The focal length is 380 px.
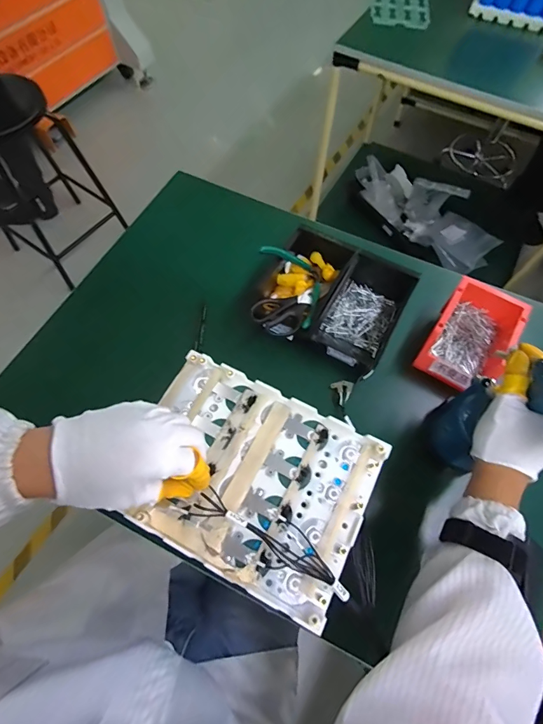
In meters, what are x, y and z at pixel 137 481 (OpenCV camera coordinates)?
(-0.106, 0.094, 0.295)

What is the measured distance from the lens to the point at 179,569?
586 mm

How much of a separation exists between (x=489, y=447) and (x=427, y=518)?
7.63 inches

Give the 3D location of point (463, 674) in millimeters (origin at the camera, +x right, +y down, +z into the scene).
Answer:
(139, 225, 271)

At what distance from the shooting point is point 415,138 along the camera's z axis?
7.183 feet

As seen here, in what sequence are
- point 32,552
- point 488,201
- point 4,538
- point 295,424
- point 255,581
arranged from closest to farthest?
point 255,581 < point 295,424 < point 32,552 < point 4,538 < point 488,201

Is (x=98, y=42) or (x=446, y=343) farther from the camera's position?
(x=98, y=42)

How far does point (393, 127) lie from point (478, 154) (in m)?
0.52

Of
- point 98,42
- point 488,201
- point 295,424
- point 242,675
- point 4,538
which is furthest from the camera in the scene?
point 98,42

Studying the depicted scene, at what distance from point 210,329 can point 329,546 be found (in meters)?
0.38

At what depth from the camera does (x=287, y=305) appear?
23.19 inches

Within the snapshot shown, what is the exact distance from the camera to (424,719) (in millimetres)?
259

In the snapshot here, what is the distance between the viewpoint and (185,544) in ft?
1.12

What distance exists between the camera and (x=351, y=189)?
1.68m

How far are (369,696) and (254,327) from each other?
461 mm

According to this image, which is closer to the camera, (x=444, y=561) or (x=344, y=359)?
(x=444, y=561)

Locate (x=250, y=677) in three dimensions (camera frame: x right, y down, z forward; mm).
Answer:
(-25, 386, 459)

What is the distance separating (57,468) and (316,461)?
0.23 meters

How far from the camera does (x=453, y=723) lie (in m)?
0.25

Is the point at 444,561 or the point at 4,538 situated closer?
the point at 444,561

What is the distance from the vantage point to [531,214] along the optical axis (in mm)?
1699

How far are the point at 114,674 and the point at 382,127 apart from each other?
2717mm

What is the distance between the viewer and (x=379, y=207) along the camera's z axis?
156.0 cm
